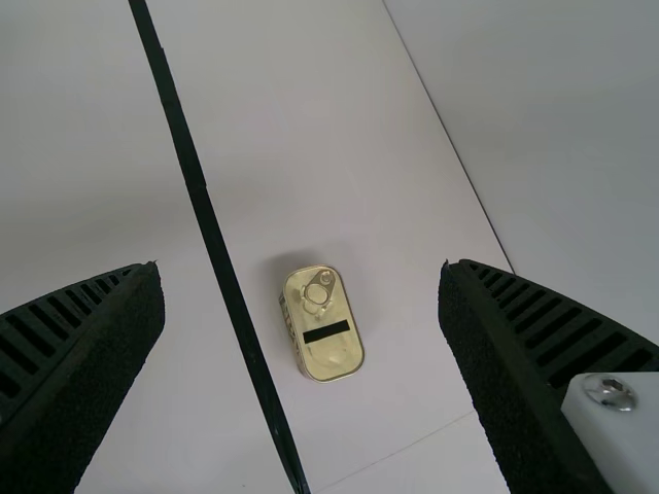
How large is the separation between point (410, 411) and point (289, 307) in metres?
0.166

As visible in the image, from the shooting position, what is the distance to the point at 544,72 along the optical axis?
0.374m

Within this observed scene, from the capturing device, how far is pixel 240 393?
14.57 inches

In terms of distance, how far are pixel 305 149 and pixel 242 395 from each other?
26.7 cm

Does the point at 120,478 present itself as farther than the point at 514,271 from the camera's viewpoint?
No

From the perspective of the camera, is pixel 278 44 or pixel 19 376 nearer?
pixel 19 376

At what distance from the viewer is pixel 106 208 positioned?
0.391 meters

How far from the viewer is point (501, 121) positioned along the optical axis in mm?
435

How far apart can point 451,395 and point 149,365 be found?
295mm

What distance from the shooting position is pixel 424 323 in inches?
16.97

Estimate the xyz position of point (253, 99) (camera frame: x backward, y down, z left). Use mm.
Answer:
(-462, -168, 87)

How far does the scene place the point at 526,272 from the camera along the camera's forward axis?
462mm

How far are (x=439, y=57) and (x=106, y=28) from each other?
1.264ft

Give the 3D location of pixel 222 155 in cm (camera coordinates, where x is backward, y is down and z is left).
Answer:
(-43.4, -9.7, 11.5)

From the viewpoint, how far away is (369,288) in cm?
42.8

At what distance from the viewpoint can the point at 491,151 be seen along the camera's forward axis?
459 millimetres

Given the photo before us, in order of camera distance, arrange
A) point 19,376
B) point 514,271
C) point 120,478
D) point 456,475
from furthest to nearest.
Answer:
point 514,271 > point 456,475 > point 120,478 > point 19,376

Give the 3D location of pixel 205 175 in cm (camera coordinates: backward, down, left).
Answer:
(-42.3, -7.4, 13.1)

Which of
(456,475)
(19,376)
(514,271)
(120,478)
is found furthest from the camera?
(514,271)

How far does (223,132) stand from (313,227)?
0.473 ft

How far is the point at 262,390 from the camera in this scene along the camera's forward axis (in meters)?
0.375

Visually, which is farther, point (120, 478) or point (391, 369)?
point (391, 369)

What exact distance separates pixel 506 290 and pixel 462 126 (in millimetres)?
439
